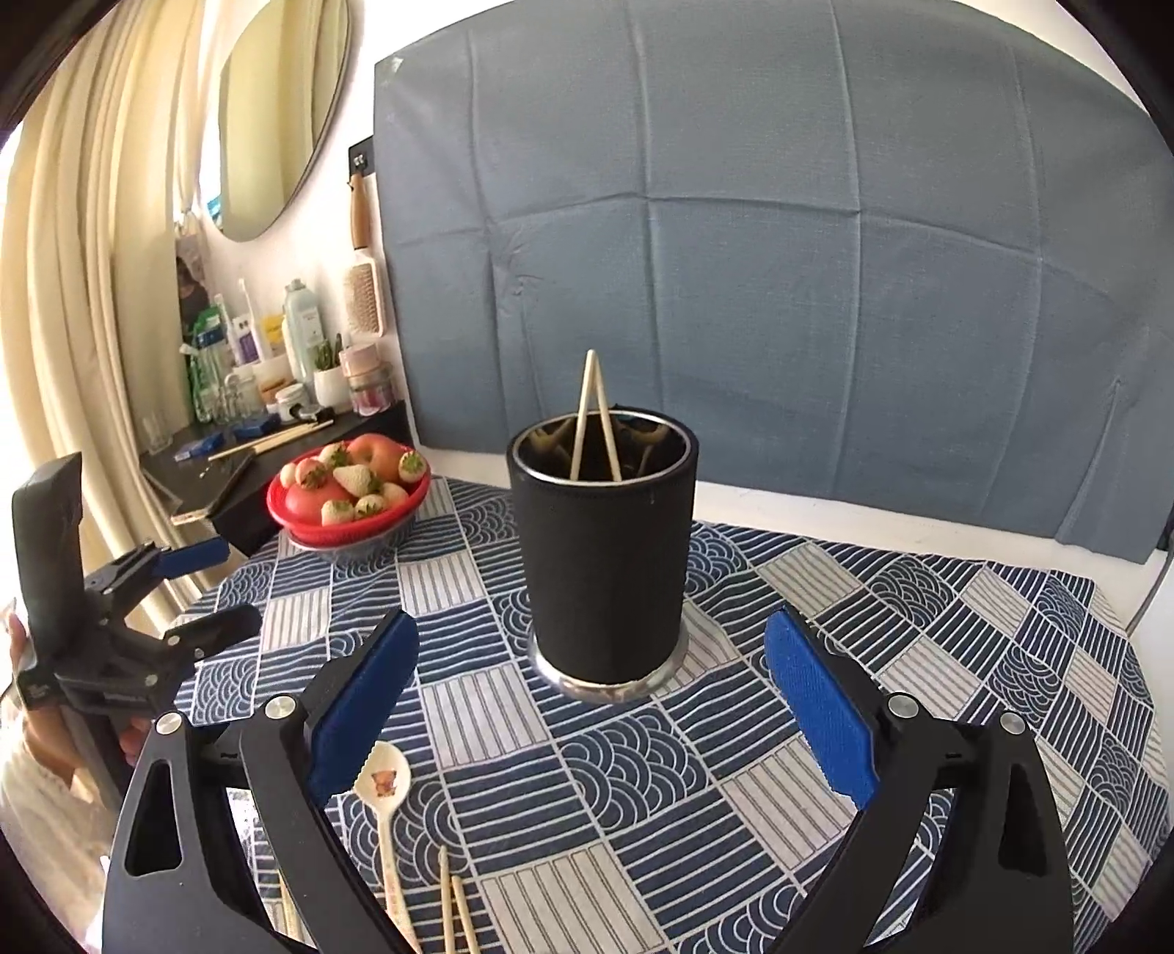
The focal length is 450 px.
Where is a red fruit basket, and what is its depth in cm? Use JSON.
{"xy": [312, 534], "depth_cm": 35.5}
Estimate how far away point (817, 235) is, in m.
0.328
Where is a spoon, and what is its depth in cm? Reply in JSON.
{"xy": [381, 787], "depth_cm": 21.4}
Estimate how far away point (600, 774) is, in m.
0.231
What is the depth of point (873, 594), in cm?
33.7
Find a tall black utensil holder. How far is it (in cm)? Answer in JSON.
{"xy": [605, 551], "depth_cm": 22.6}
